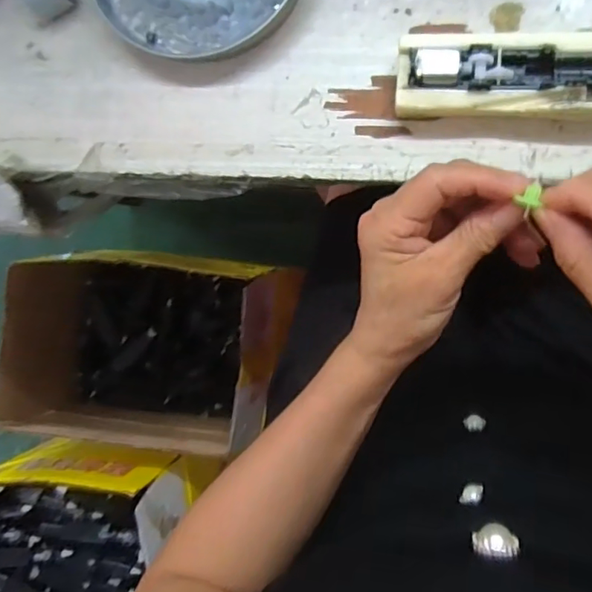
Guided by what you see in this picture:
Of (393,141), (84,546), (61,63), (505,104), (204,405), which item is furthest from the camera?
(204,405)

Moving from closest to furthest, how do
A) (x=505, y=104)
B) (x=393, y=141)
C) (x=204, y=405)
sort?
1. (x=505, y=104)
2. (x=393, y=141)
3. (x=204, y=405)

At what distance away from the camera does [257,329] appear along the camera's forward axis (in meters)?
0.66

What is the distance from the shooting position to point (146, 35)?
35.7 centimetres

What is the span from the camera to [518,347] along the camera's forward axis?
0.38 metres

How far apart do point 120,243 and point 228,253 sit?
0.728 ft

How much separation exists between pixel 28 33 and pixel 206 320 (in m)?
0.51

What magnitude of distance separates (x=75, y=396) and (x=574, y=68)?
2.590ft

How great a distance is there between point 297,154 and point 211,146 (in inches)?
2.20

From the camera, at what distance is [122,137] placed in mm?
365

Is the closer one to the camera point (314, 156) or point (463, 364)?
point (314, 156)

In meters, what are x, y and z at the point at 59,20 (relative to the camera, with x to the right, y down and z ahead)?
(-0.156, -0.187, 0.369)

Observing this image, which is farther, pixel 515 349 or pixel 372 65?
pixel 515 349

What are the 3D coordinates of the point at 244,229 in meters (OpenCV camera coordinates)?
(-0.094, -0.135, 1.062)

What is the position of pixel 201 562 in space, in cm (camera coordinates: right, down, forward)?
(-4.8, 14.4, 31.8)

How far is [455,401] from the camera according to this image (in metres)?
0.39

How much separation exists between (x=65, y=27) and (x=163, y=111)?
0.09m

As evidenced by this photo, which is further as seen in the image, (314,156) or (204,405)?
(204,405)

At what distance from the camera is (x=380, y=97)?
32.0cm

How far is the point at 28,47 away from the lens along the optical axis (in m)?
0.38

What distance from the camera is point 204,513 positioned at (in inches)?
13.00

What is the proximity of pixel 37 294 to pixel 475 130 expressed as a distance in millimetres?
623

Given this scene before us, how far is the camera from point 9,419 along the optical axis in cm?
75.9
